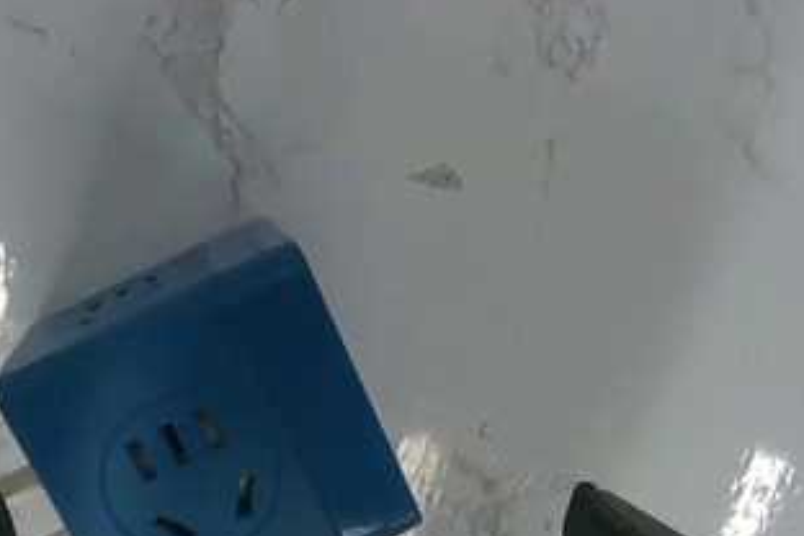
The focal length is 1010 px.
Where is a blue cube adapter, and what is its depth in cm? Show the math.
Pixel: (191, 418)
Endpoints: (55, 505), (351, 364)
Size in the image = √((351 − 55)² + (505 − 364)²) = 328 px
Physical size ≈ 5.7 cm
Distance from the camera = focal length × physical size / size in the image = 1010 × 5.7 / 328 = 17.6 cm
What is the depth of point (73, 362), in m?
0.172
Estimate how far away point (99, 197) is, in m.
0.222
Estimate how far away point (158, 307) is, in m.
0.175
